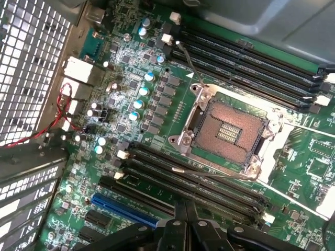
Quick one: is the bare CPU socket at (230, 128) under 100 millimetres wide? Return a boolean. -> True
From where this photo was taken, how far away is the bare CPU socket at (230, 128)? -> ~202 millimetres
